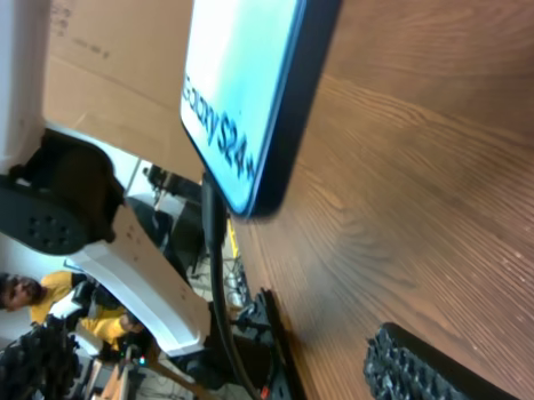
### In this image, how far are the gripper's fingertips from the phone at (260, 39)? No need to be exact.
7 centimetres

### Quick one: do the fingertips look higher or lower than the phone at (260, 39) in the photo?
lower

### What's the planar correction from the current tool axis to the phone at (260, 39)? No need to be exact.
right by 1 centimetre and up by 7 centimetres

